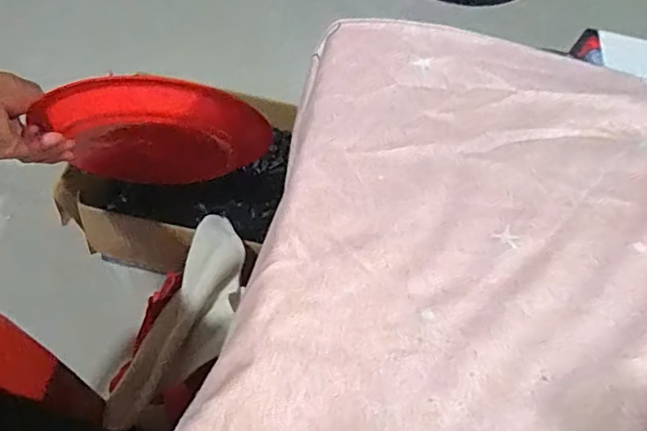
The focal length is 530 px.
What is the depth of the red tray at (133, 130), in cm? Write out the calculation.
Opposite edges: (26, 122), (272, 139)
Actual size ≈ 25.9 cm
Apparent size = √((272 − 26)² + (139 − 122)²) = 247 px
Depth = focal length × actual size / apparent size = 530 × 25.9 / 247 = 55.6 cm
